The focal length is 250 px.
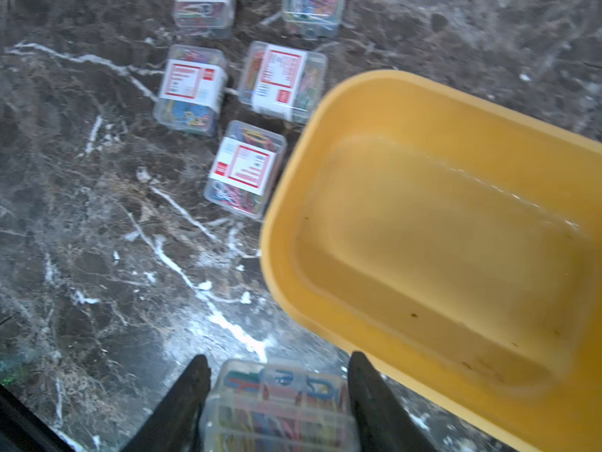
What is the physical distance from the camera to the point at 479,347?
0.206m

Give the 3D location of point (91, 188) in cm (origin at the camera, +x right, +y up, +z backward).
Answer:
(-21.0, 3.5, -23.6)

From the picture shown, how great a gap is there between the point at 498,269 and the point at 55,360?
395mm

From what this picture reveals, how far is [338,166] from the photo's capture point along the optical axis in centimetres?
22.4

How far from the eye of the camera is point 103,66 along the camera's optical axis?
0.250m

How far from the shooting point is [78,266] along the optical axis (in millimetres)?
228

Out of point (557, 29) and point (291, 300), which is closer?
point (291, 300)

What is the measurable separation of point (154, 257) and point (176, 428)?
0.196 m

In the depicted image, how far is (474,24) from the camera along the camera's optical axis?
0.239 metres

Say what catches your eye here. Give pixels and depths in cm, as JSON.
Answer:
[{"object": "yellow storage box", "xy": [313, 129], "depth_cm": 16.5}]

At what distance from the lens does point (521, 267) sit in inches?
8.30

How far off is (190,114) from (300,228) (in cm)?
13.7

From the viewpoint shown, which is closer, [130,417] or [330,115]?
[330,115]

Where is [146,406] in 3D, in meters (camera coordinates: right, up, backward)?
(-0.138, -0.149, -0.213)

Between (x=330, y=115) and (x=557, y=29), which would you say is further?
(x=557, y=29)

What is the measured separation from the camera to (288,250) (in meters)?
0.207

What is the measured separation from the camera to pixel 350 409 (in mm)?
78

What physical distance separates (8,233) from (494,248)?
45.4 cm
